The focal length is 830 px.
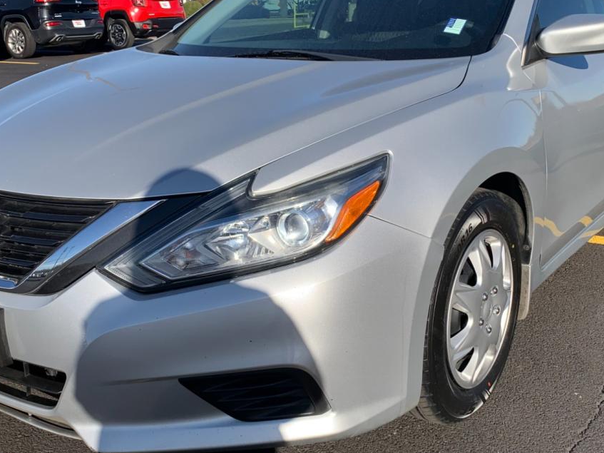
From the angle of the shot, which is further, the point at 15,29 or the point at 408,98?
the point at 15,29

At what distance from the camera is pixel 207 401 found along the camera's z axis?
208 centimetres

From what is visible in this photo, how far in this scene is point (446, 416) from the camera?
2506 millimetres

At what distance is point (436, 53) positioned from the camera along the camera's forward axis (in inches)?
113

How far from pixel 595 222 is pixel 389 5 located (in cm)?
134

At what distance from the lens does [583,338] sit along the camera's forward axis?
335 centimetres

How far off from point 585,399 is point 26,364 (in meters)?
1.86

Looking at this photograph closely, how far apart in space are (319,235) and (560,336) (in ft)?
5.60

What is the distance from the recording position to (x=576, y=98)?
3163 millimetres

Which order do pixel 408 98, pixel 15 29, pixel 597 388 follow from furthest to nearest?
1. pixel 15 29
2. pixel 597 388
3. pixel 408 98

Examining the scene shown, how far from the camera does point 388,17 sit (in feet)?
10.5

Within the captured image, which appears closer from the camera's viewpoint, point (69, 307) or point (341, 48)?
point (69, 307)

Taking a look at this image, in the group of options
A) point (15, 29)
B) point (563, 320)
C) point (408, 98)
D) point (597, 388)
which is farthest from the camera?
point (15, 29)

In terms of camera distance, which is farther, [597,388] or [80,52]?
[80,52]

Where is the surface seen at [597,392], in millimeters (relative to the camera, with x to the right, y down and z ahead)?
(1041, 584, 2921)

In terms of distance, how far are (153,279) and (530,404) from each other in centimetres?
150

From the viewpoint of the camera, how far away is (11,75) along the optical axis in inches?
536

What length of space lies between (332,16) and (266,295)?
5.63 ft

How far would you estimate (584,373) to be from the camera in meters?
3.06

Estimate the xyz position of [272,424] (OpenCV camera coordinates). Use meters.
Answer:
(-0.07, 0.50, 2.11)

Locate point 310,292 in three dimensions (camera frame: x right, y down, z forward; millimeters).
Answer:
(21, 160, 2010)

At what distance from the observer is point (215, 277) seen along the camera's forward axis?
6.62ft

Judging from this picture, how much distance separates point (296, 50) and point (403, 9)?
460 mm
